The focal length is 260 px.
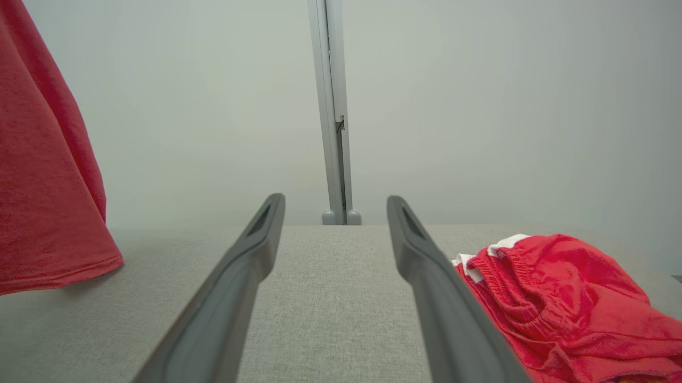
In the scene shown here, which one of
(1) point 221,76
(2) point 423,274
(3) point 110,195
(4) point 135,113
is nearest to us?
(2) point 423,274

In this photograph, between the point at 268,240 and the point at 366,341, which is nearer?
the point at 268,240

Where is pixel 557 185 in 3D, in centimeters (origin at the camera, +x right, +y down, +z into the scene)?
(53.2, -0.9, 62.1)

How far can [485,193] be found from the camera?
2.151ft

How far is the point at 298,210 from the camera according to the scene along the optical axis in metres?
0.748

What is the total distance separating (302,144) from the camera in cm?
67.4

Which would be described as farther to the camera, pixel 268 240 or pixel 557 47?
pixel 557 47

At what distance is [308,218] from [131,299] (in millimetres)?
483

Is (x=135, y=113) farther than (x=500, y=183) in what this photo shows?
Yes

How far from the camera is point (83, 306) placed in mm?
292

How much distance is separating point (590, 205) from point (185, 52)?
1.073 m

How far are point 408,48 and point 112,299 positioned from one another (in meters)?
0.659

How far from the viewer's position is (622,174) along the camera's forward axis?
0.585 metres

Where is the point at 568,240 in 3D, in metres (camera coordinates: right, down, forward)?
(0.259, 0.058, 0.285)

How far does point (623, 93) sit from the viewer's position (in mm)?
522

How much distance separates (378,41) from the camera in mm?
562

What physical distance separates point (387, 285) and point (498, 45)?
1.803 ft

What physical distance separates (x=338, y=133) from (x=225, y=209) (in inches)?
16.28

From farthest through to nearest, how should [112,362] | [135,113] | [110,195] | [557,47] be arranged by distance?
[110,195] > [135,113] > [557,47] > [112,362]

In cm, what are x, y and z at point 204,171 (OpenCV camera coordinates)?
(-38.8, -5.0, 74.2)

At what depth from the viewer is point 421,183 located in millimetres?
670

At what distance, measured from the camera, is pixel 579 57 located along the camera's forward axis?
513mm

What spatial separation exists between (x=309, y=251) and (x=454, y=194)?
1.499 feet
